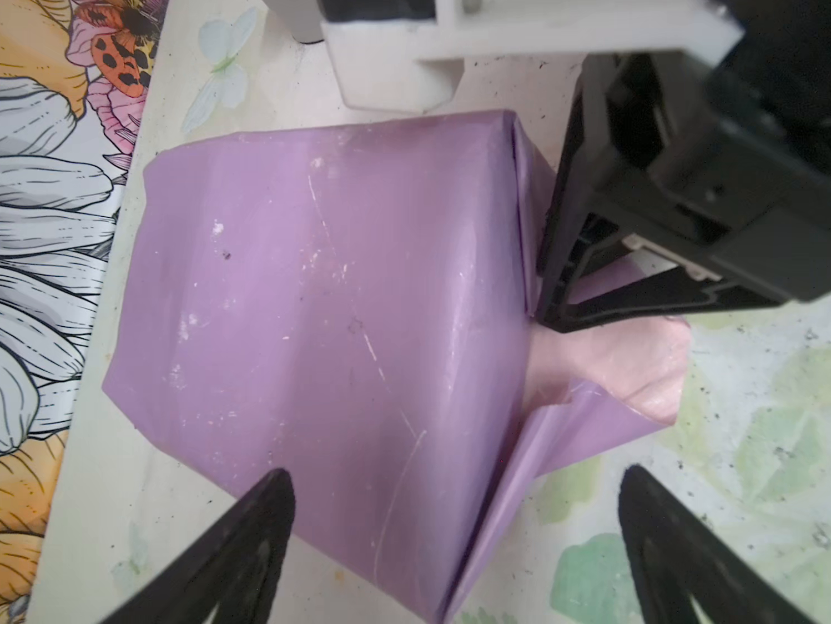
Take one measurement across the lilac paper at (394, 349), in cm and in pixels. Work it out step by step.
Actual size ≈ 19.1 cm
Endpoints: (207, 140), (523, 492)
Size in pixels = √((523 − 207)² + (492 − 140)²) = 473 px
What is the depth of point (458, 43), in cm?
7.9
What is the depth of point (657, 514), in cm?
7.8
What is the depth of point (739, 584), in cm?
6.0
